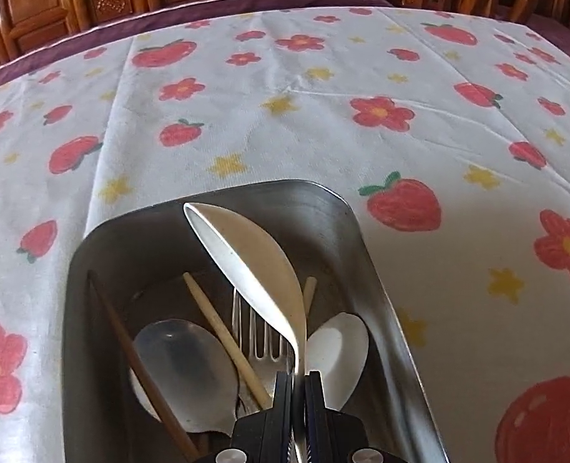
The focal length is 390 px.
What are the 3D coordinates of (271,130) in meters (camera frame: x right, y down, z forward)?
(-0.011, -0.079, 0.291)

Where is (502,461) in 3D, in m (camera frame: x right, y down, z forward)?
(0.101, 0.102, 0.132)

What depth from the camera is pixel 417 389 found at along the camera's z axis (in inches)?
4.31

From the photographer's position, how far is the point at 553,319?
0.18 meters

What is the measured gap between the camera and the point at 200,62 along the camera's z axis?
387mm

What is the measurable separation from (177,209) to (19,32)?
124.7 cm

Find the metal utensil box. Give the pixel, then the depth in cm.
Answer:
[362,251], 14.7 cm

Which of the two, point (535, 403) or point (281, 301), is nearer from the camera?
point (281, 301)

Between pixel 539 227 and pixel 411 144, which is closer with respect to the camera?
pixel 539 227

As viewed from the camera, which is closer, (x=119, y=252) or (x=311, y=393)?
(x=311, y=393)

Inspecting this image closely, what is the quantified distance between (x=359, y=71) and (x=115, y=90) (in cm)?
25.3

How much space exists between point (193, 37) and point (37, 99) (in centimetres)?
21.3

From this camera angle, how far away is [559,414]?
0.14 m

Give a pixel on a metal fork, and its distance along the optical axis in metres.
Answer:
(259, 338), 0.166 metres

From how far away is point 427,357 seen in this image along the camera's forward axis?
6.67 inches

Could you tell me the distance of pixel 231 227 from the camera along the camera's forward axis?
13.5 cm

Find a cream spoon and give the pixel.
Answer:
(253, 269)

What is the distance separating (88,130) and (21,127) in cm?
11.7

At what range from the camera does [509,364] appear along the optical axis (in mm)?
163

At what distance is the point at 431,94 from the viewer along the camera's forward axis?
0.33 m
